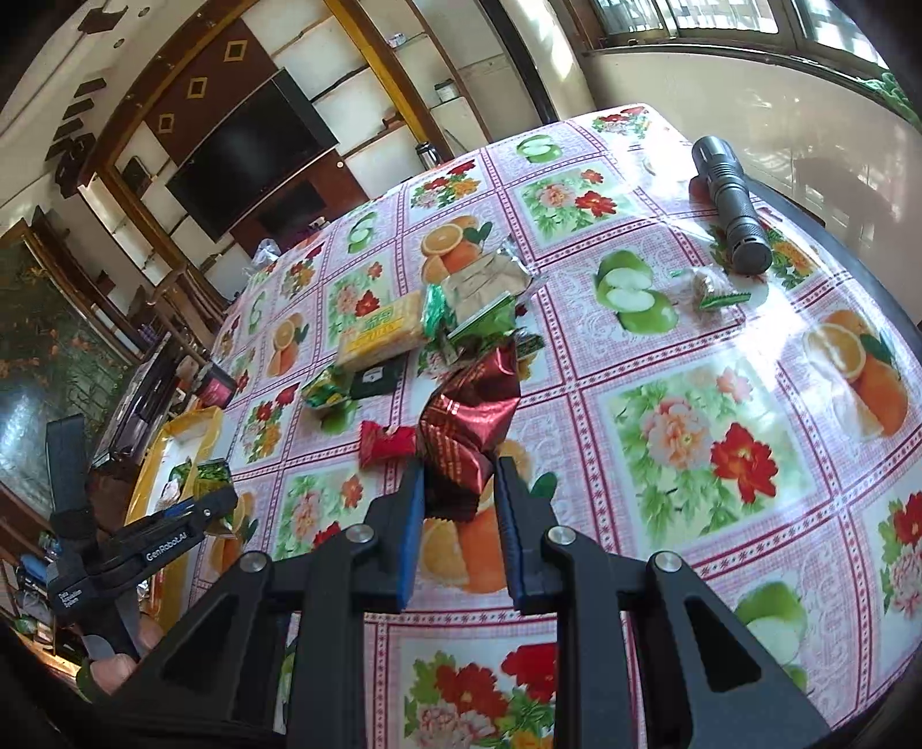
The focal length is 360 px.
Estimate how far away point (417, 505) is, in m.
0.095
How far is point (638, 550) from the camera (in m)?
0.130
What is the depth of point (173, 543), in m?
0.136
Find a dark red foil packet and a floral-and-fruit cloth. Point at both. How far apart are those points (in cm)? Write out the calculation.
Dark red foil packet: pixel (465, 419), depth ≈ 11.3 cm
Floral-and-fruit cloth: pixel (754, 438), depth ≈ 12.7 cm
Gap in the image plane ≈ 14.3 cm
Depth gap = 12.7 - 11.3 = 1.4 cm
Distance = √(gap in the image plane² + depth gap²) = √(14.3² + 1.4²) = 14.4 cm
